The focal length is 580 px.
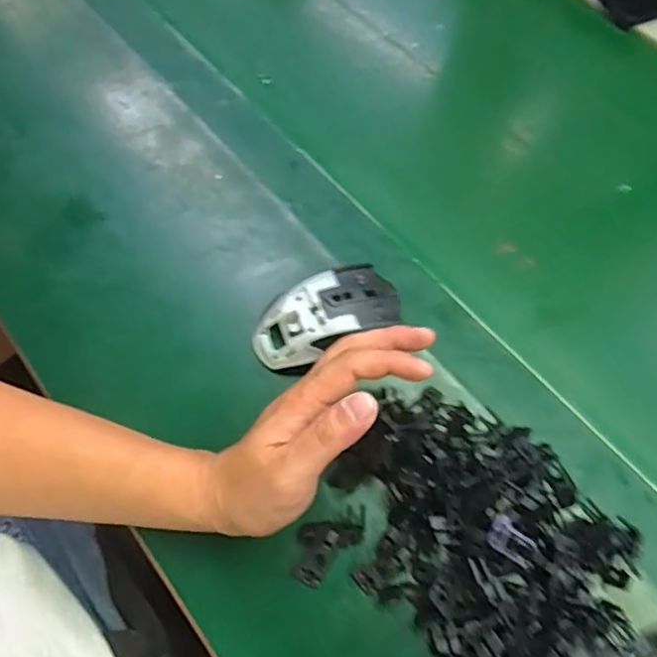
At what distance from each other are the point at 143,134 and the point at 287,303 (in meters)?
0.248

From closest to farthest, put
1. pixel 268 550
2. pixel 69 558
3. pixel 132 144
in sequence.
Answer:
pixel 268 550, pixel 69 558, pixel 132 144

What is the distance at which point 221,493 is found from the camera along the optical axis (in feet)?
1.134

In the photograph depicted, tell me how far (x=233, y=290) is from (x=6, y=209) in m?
0.228

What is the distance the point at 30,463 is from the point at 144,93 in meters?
0.384

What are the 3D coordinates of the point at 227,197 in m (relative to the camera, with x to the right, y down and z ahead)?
(-0.090, -0.118, 0.518)

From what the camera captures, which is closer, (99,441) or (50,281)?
(99,441)

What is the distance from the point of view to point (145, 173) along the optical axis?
0.539 meters

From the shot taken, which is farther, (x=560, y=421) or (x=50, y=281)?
(x=50, y=281)

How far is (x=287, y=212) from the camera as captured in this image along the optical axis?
0.513 metres

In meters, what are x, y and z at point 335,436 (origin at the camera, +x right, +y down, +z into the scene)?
(0.004, 0.059, 0.323)

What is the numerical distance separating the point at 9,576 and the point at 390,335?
11.12 inches

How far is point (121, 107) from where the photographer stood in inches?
22.52

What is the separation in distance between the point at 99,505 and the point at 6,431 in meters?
0.073

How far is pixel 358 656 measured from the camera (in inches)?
14.87

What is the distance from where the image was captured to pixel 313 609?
389 millimetres

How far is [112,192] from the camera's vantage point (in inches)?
20.97

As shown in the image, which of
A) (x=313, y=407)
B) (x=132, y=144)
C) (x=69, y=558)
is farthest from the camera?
(x=132, y=144)

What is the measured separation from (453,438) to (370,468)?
6.3 cm

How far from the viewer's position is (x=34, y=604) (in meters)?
0.372

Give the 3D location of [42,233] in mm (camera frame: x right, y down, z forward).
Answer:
(-253, -84, 513)

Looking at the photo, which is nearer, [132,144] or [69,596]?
[69,596]

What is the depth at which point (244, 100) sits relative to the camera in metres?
0.591
